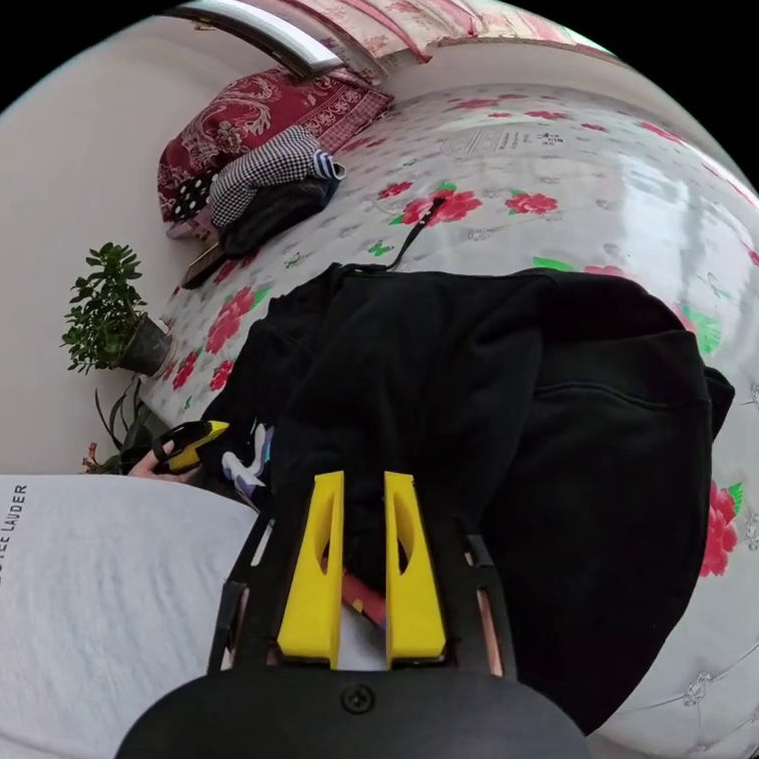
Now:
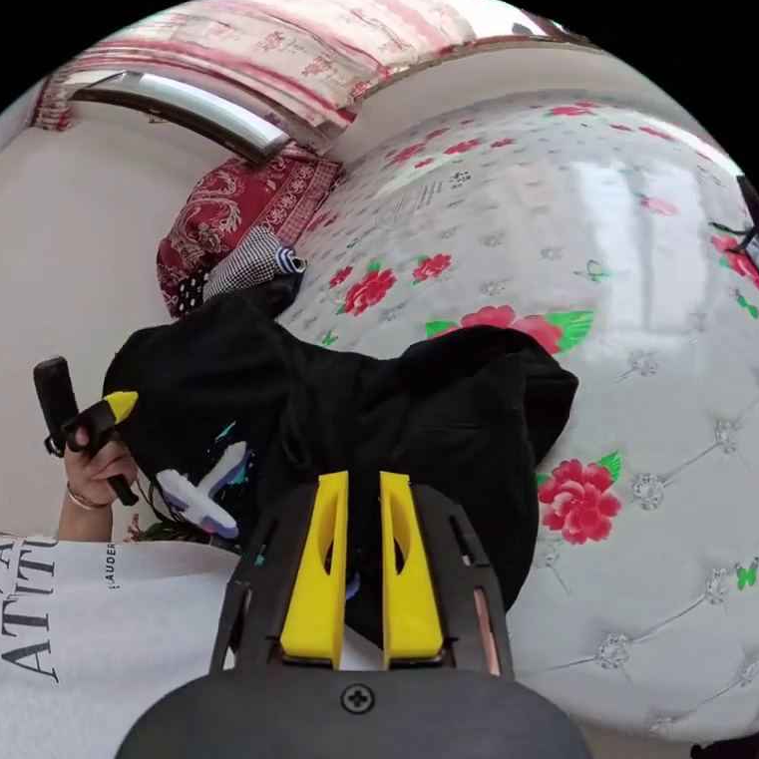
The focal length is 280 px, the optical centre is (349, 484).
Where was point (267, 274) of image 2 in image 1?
[298, 172]
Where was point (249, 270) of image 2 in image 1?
[277, 164]
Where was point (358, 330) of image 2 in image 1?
[428, 244]
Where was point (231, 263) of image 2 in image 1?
[255, 156]
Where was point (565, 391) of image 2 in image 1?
[720, 400]
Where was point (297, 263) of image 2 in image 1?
[337, 169]
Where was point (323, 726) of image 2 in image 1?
on the gripper
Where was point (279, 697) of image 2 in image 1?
on the gripper
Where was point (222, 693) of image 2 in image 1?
on the gripper
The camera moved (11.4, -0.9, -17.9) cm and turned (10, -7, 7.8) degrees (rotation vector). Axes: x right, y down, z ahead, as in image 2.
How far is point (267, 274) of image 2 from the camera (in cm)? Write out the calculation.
Match in image 1: (298, 172)
Lens distortion: too large to triangulate
Depth by eye ≈ 88.0 cm
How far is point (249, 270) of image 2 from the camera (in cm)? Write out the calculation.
Match in image 1: (277, 164)
Lens distortion: too large to triangulate
Depth by eye ≈ 85.3 cm
